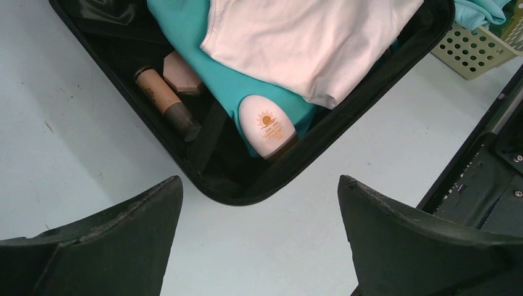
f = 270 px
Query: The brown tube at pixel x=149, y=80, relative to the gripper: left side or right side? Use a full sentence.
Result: Horizontally, the brown tube at pixel x=149, y=80 is offset from the gripper to the left.
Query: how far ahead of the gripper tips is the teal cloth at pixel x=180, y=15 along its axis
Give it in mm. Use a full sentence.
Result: In the pointing direction, the distance still to close between the jaws and the teal cloth at pixel x=180, y=15 is 256 mm.
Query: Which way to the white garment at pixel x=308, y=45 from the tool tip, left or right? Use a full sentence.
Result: Relative to the end effector, the white garment at pixel x=308, y=45 falls on the right.
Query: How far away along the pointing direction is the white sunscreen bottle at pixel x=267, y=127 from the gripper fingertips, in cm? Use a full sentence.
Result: For the fingertips to be even with the white sunscreen bottle at pixel x=267, y=127, the arm must advance 14.7 cm.
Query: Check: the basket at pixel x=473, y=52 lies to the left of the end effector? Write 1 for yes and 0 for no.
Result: 0
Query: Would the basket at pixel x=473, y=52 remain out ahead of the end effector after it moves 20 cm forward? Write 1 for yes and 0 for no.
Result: 1
